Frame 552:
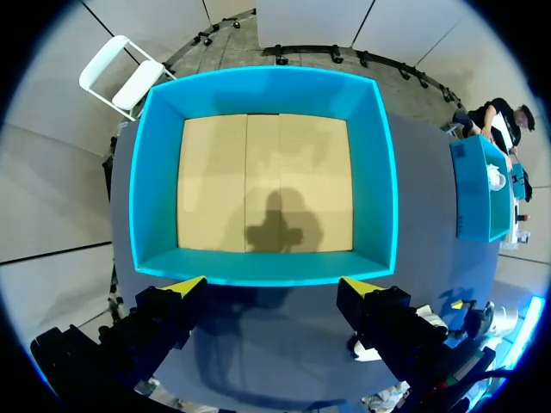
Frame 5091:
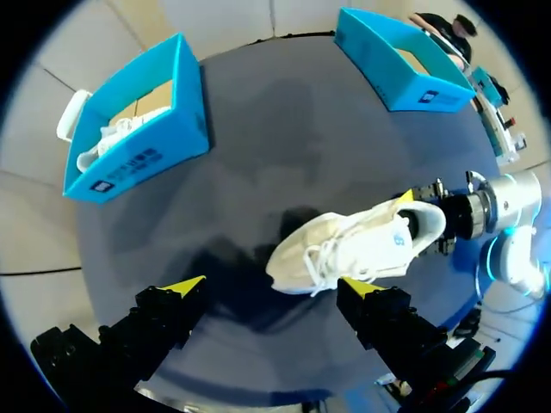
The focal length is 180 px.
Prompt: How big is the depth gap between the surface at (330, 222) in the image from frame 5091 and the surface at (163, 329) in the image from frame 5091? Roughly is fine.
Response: 8 in, approximately.

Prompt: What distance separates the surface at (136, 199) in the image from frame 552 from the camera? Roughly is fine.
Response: Somewhere near 8 in.

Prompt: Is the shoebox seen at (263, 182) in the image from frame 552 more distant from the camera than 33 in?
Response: no

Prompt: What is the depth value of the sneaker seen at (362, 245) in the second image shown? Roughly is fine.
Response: Maybe 8 in.

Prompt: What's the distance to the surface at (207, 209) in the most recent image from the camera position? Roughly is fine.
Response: It's 12 in away.

